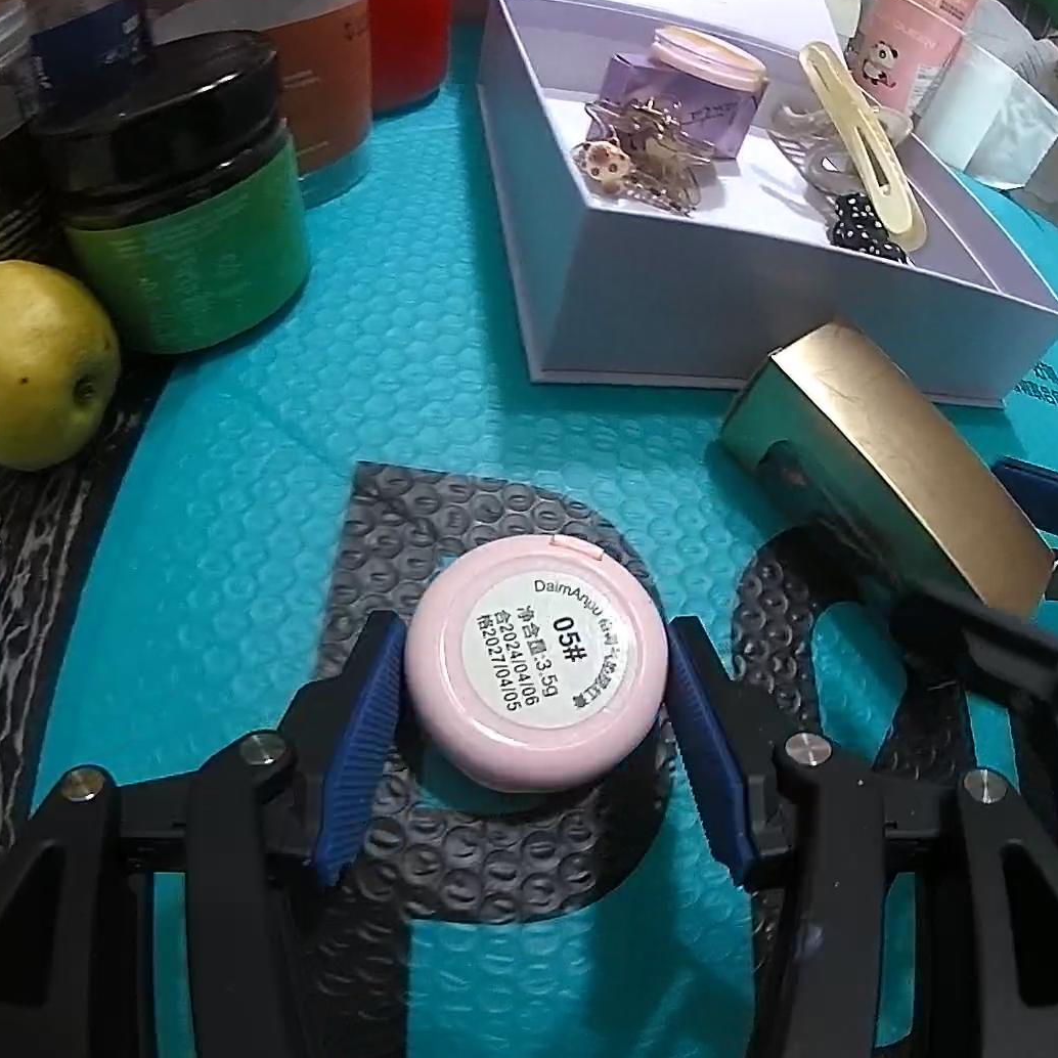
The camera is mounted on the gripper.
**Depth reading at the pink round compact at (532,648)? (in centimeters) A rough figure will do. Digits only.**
10

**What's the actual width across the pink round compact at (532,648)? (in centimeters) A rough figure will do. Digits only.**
5

